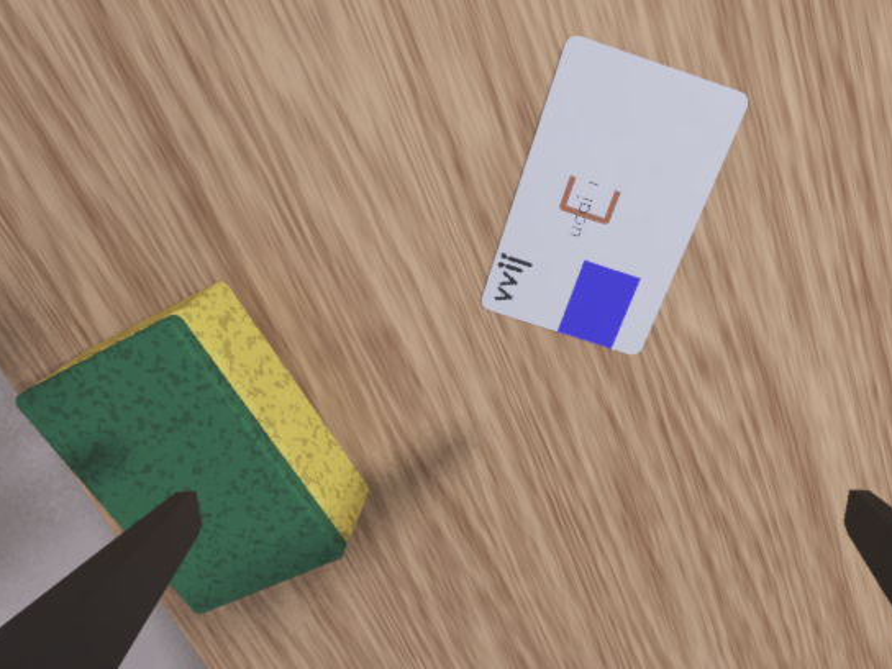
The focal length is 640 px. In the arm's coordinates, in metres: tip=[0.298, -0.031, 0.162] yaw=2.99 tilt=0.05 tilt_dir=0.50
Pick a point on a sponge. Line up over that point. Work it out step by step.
Sponge: at (207, 438)
Spot straight below the gripper: (534, 294)
Gap right in the picture ~ -0.094 m
Gap up in the picture ~ -0.034 m
Picture right, in the arm's axes = (cos(yaw), sin(yaw)) = (cos(2.99), sin(2.99)) = (-0.989, 0.151)
Picture up, in the arm's axes = (-sin(yaw), cos(yaw)) = (-0.151, -0.989)
Move = gap right * picture right + gap up * picture up = -0.094 * (-0.989, 0.151) + (-0.034) * (-0.151, -0.989) = (0.098, 0.019) m
Target = tip + move = (0.298, -0.031) + (0.098, 0.019) = (0.396, -0.012) m
Length of the move = sqrt(0.098**2 + 0.019**2) = 0.100 m
Lined up to begin with (within 0.02 m)? 0.100 >= 0.02, so no
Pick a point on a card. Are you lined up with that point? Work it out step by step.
Card: at (610, 194)
Spot straight below the gripper: (534, 294)
Gap right in the picture ~ 0.022 m
Gap up in the picture ~ 0.033 m
Picture right, in the arm's axes = (cos(yaw), sin(yaw)) = (cos(2.99), sin(2.99)) = (-0.989, 0.151)
Picture up, in the arm's axes = (-sin(yaw), cos(yaw)) = (-0.151, -0.989)
Move = gap right * picture right + gap up * picture up = 0.022 * (-0.989, 0.151) + 0.033 * (-0.151, -0.989) = (-0.027, -0.029) m
Target = tip + move = (0.298, -0.031) + (-0.027, -0.029) = (0.271, -0.060) m
Length of the move = sqrt((-0.027)**2 + (-0.029)**2) = 0.040 m
Lined up (within 0.02 m)? 0.040 >= 0.02, so no
